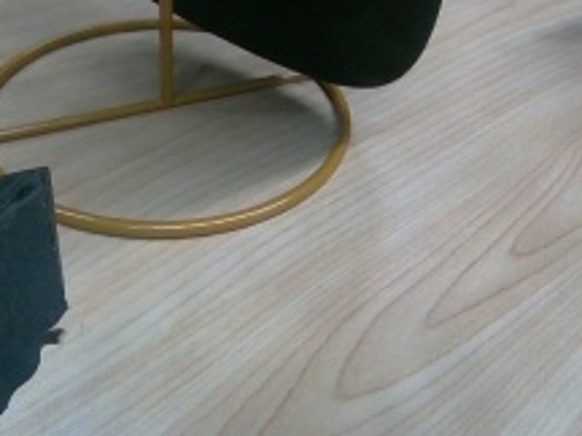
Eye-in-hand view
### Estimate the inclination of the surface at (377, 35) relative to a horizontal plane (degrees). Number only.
76

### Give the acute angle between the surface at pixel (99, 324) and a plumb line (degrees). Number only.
90

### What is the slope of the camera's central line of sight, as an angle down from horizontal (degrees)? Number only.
44

